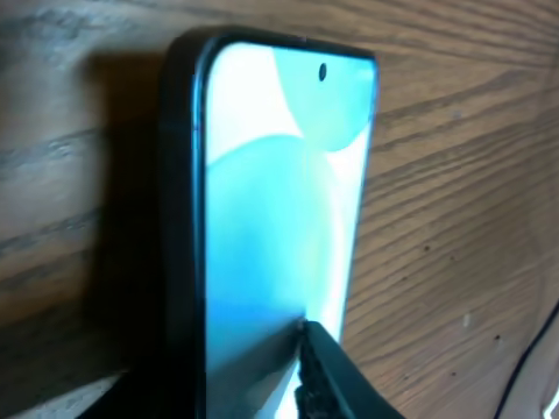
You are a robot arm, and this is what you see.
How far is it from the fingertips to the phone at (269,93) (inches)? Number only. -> 2.4
